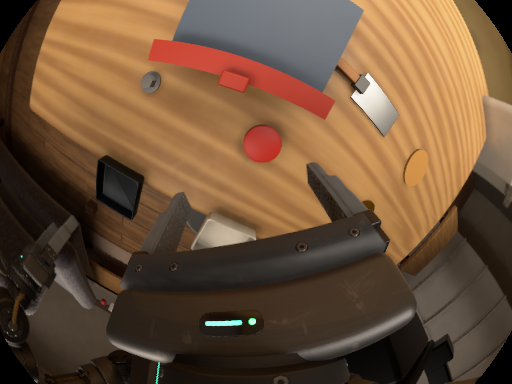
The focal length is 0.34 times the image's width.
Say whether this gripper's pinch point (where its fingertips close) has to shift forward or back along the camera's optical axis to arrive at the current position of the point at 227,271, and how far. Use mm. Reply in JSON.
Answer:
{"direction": "back", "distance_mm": 97}

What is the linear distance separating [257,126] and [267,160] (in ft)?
0.160

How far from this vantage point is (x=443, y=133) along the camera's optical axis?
0.227 m

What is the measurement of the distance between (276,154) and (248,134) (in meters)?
0.047

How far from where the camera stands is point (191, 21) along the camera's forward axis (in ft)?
0.354

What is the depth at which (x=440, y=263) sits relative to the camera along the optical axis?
1306 mm

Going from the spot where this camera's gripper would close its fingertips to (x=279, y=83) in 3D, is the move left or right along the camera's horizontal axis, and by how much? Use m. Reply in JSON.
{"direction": "right", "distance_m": 0.030}

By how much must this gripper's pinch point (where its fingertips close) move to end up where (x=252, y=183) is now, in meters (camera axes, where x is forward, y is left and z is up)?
(0.119, -0.004, 0.009)

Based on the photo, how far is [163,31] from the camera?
0.465ft

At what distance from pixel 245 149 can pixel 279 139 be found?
47 mm

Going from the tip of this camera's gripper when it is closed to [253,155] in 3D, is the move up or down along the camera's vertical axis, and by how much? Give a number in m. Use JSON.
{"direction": "up", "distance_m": 0.045}

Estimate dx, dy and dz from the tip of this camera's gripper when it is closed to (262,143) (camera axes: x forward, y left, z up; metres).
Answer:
(0.073, -0.018, 0.060)

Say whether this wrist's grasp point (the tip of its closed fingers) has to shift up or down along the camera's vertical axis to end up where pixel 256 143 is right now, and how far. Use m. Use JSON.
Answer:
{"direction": "up", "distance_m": 0.059}

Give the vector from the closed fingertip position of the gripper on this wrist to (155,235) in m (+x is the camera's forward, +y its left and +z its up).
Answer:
(-0.052, 0.057, -0.033)

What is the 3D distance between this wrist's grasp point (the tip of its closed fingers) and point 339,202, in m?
0.083

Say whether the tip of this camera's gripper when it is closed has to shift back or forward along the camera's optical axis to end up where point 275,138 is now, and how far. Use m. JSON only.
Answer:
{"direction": "forward", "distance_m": 0.070}

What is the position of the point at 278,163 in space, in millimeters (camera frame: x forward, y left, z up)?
(257, -33, 42)

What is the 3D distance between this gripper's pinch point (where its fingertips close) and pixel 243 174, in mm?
113

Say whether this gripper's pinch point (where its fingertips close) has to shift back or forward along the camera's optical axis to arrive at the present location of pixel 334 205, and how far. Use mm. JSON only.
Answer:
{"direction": "back", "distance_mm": 55}

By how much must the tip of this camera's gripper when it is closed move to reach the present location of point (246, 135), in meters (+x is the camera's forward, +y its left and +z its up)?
(0.067, 0.003, 0.069)
